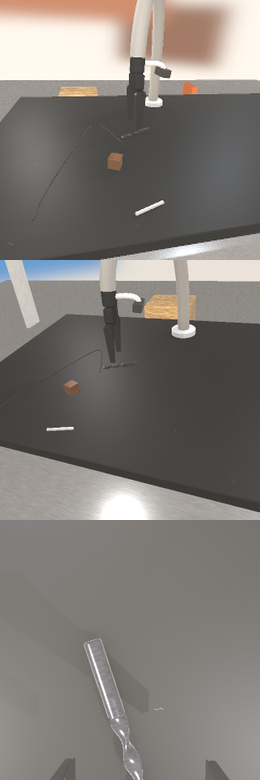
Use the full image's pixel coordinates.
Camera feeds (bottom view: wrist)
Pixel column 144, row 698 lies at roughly 19 centimeters from the camera.
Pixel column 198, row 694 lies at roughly 19 centimeters from the camera.
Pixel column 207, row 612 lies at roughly 19 centimeters from the camera.
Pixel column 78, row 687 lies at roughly 19 centimeters from the camera.
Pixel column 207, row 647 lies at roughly 19 centimeters from the camera.
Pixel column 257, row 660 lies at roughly 19 centimeters from the camera.
